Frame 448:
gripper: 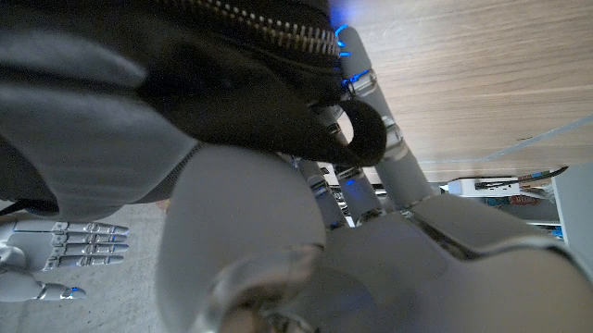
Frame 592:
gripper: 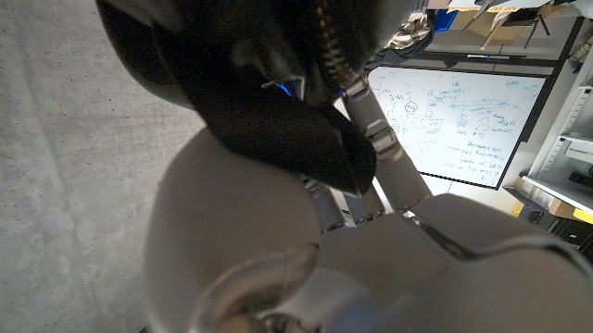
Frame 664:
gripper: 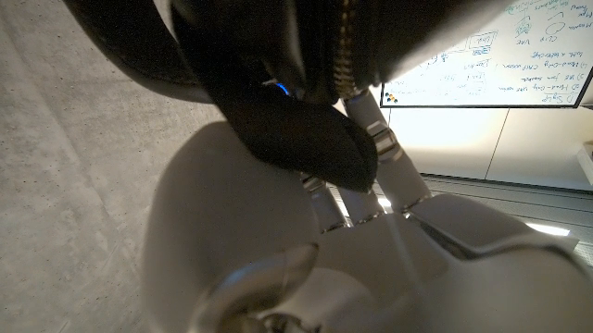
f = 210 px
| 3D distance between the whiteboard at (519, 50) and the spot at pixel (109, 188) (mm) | 2341 |
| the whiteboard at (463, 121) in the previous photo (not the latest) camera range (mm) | 1627 |
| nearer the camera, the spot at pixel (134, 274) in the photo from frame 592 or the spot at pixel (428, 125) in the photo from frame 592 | spot at pixel (134, 274) in the photo from frame 592 |
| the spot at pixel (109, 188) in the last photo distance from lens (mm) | 761 |
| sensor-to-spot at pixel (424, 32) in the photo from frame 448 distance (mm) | 127 |
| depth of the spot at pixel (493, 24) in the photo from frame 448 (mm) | 122 |
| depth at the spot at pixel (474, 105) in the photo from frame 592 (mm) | 1577 |
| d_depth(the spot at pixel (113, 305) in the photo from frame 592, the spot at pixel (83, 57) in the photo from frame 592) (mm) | 266 |
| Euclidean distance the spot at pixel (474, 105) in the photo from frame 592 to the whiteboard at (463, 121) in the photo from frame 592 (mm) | 120 |
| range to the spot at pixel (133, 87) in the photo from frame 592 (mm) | 859 |
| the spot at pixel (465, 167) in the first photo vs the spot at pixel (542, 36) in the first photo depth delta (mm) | 339 |
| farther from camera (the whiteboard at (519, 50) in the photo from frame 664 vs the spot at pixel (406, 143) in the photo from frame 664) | spot at pixel (406, 143) in the photo from frame 664 |
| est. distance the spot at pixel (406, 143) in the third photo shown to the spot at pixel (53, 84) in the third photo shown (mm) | 2330 |
